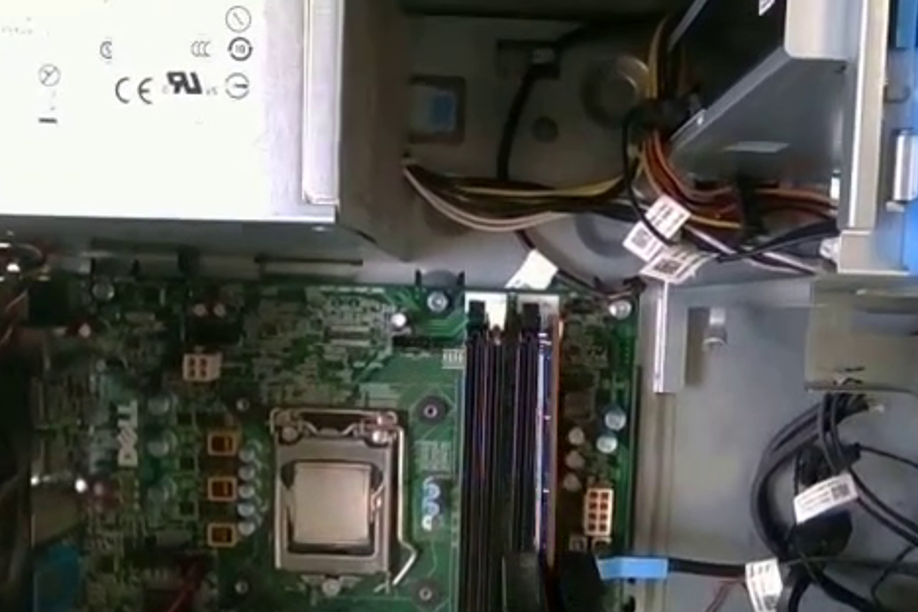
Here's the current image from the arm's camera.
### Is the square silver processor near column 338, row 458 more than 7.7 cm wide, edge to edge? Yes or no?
no

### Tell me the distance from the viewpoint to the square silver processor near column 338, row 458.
30.7 cm

